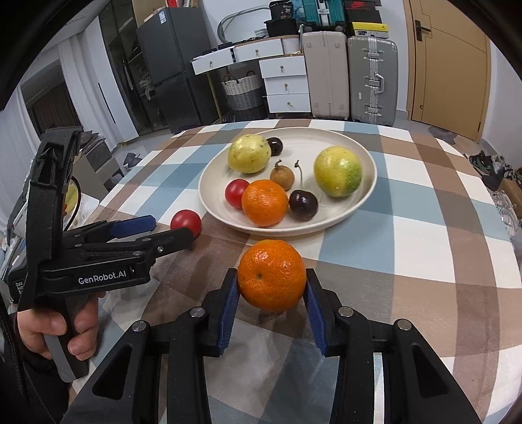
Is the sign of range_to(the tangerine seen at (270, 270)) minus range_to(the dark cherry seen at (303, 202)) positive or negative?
negative

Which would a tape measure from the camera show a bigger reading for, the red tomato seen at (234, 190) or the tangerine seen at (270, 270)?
the red tomato

